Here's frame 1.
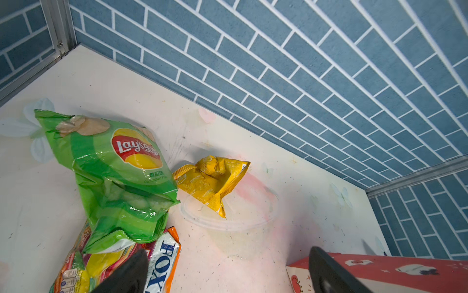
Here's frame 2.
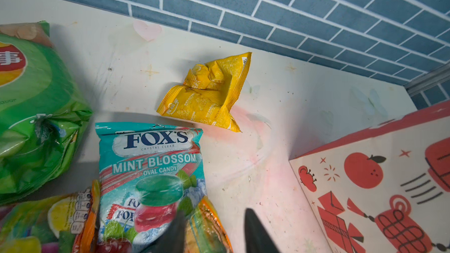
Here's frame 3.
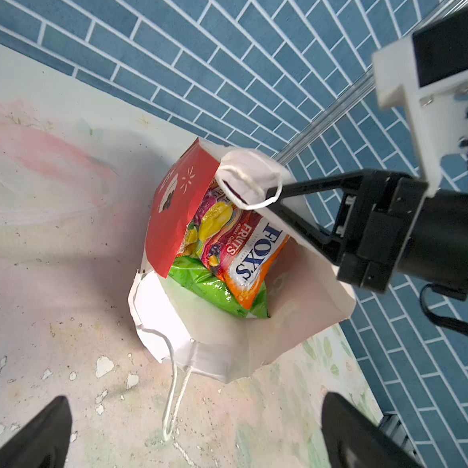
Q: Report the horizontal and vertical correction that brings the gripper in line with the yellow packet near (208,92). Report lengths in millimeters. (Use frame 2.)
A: 5 to the left and 9 up
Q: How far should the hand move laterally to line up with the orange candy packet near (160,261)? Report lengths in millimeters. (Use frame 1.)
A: 91 to the left
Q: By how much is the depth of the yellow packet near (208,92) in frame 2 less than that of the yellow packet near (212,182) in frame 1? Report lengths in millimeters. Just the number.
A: 67
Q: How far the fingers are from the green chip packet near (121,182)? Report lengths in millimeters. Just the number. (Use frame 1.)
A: 179
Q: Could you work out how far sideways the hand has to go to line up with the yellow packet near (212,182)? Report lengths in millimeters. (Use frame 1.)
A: 26 to the left
